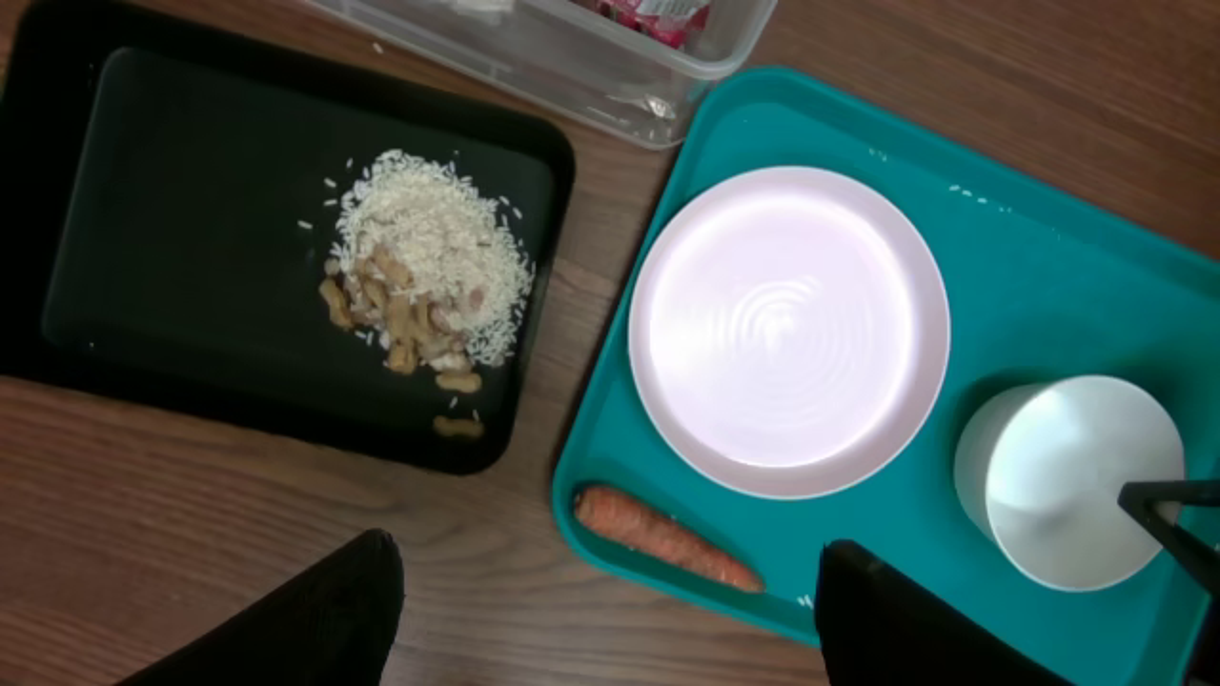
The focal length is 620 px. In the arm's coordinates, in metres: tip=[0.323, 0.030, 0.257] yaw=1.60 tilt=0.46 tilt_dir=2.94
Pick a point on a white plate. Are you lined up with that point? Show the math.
White plate: pixel (790, 336)
Where the gripper would land: (558, 397)
Error right in the image ≈ 0.135 m
Error up in the image ≈ 0.036 m
Image right, in the arm's axes = (cos(yaw), sin(yaw)) = (cos(1.60), sin(1.60)) = (-0.029, 1.000)
Image up, in the arm's axes = (-sin(yaw), cos(yaw)) = (-1.000, -0.029)
Move = error right × image right + error up × image up = 0.135 × (-0.029, 1.000) + 0.036 × (-1.000, -0.029) = (-0.040, 0.134) m
New position = tip + move = (0.323, 0.030) + (-0.040, 0.134) = (0.283, 0.164) m
Length of the move = √((-0.040)² + 0.134²) = 0.140 m
Lined up (within 0.02 m)? 0.140 ≥ 0.02, so no
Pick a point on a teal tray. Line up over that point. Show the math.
Teal tray: pixel (1081, 298)
Where the gripper would land: (558, 397)
Error right in the image ≈ 0.328 m
Error up in the image ≈ 0.062 m
Image right, in the arm's axes = (cos(yaw), sin(yaw)) = (cos(1.60), sin(1.60)) = (-0.029, 1.000)
Image up, in the arm's axes = (-sin(yaw), cos(yaw)) = (-1.000, -0.029)
Move = error right × image right + error up × image up = 0.328 × (-0.029, 1.000) + 0.062 × (-1.000, -0.029) = (-0.072, 0.326) m
New position = tip + move = (0.323, 0.030) + (-0.072, 0.326) = (0.251, 0.356) m
Length of the move = √((-0.072)² + 0.326²) = 0.334 m
Lined up to begin with (within 0.02 m)? 0.334 ≥ 0.02, so no
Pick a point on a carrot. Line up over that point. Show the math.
Carrot: pixel (612, 513)
Where the gripper would land: (558, 397)
Error right in the image ≈ 0.028 m
Error up in the image ≈ -0.060 m
Image right, in the arm's axes = (cos(yaw), sin(yaw)) = (cos(1.60), sin(1.60)) = (-0.029, 1.000)
Image up, in the arm's axes = (-sin(yaw), cos(yaw)) = (-1.000, -0.029)
Move = error right × image right + error up × image up = 0.028 × (-0.029, 1.000) + (-0.060) × (-1.000, -0.029) = (0.059, 0.030) m
New position = tip + move = (0.323, 0.030) + (0.059, 0.030) = (0.382, 0.060) m
Length of the move = √(0.059² + 0.030²) = 0.066 m
Lined up to begin with (within 0.02 m)? 0.066 ≥ 0.02, so no
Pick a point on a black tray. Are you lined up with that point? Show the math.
Black tray: pixel (180, 126)
Where the gripper would land: (558, 397)
Error right in the image ≈ -0.207 m
Error up in the image ≈ 0.148 m
Image right, in the arm's axes = (cos(yaw), sin(yaw)) = (cos(1.60), sin(1.60)) = (-0.029, 1.000)
Image up, in the arm's axes = (-sin(yaw), cos(yaw)) = (-1.000, -0.029)
Move = error right × image right + error up × image up = -0.207 × (-0.029, 1.000) + 0.148 × (-1.000, -0.029) = (-0.142, -0.211) m
New position = tip + move = (0.323, 0.030) + (-0.142, -0.211) = (0.181, -0.181) m
Length of the move = √((-0.142)² + (-0.211)²) = 0.254 m
Lined up (within 0.02 m)? 0.254 ≥ 0.02, so no
